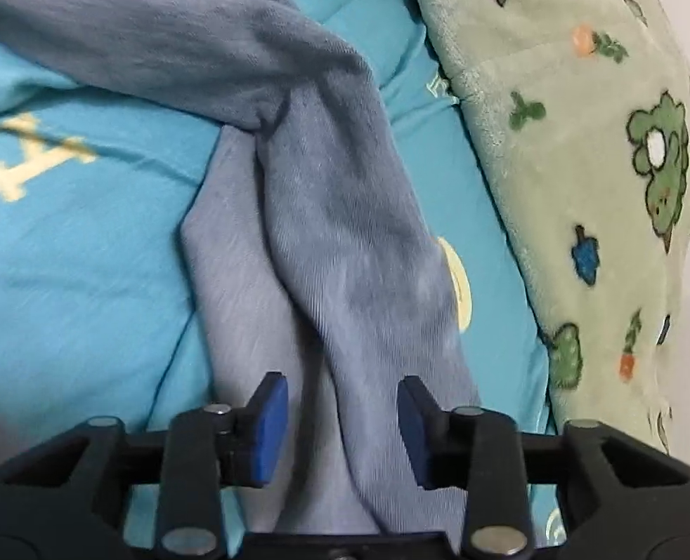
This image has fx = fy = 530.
30 centimeters: is pixel (525, 88) farther than that from the camera? Answer in JSON.

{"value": true}

What's the spatial distance between pixel (525, 88) and pixel (17, 121)? In centimeters, please. Answer in JSON.

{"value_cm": 41}

How far is pixel (17, 121) from me, looking through this camera? In centimeters, please. Answer in JSON.

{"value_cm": 15}

Depth to pixel (643, 31), please. In centimeters, please. Answer in JSON.

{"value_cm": 49}

how much behind pixel (509, 302) is pixel (656, 281)
In centimeters, please. Answer in JSON.

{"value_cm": 11}

Guess how far pixel (290, 357) is from the lens. In centimeters, please. Answer in JSON.

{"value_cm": 21}

